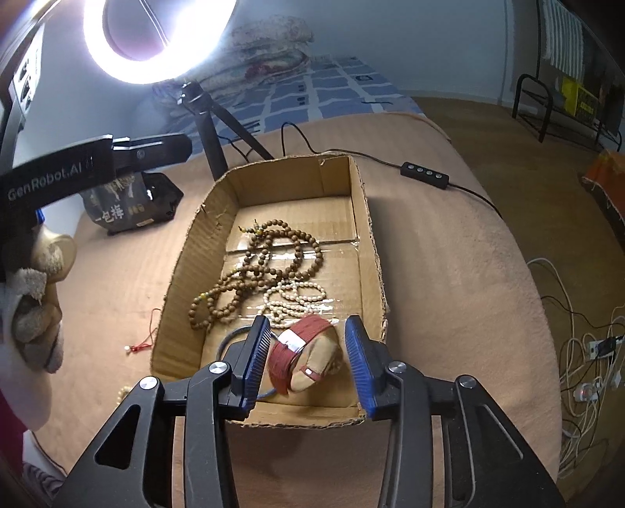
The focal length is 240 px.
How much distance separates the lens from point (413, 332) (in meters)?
0.190

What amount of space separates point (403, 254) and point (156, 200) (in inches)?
14.64

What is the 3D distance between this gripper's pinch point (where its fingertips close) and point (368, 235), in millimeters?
93

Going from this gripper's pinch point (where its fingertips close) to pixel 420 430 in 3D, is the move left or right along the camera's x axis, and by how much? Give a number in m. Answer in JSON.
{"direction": "right", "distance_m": 0.029}

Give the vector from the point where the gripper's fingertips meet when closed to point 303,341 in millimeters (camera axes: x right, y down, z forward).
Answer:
(-3, 11, 5)

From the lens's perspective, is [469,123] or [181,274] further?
[469,123]

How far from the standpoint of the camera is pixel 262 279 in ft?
0.813

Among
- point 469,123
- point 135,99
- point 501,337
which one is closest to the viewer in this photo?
point 501,337

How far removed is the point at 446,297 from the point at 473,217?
12.1 cm

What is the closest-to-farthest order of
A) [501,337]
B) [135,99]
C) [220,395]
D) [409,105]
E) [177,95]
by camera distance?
[220,395]
[501,337]
[409,105]
[135,99]
[177,95]

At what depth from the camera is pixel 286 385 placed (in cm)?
12.9

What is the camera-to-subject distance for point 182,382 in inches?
2.73

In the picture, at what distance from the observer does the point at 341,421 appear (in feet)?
0.370

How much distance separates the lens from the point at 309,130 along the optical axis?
433 mm

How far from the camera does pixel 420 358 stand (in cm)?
17.6

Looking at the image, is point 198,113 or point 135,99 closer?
point 198,113

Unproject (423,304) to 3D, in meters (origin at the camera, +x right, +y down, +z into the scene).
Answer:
(0.107, 0.041, 0.202)

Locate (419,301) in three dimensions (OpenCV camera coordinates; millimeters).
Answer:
(104, 38, 204)

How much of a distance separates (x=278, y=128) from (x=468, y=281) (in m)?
0.487

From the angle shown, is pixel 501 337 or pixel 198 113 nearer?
pixel 501 337

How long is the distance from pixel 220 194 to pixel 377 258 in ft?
0.687

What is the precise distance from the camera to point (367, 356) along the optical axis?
0.084 meters

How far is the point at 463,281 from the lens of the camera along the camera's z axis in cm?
20.3

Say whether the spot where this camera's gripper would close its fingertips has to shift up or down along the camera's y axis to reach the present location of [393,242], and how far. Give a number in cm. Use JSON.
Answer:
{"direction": "up", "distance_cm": 5.5}

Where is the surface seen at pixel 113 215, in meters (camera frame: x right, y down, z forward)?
(-0.382, -0.088, 0.354)

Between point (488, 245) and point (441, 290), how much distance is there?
0.090 m

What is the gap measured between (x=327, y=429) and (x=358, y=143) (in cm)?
40.4
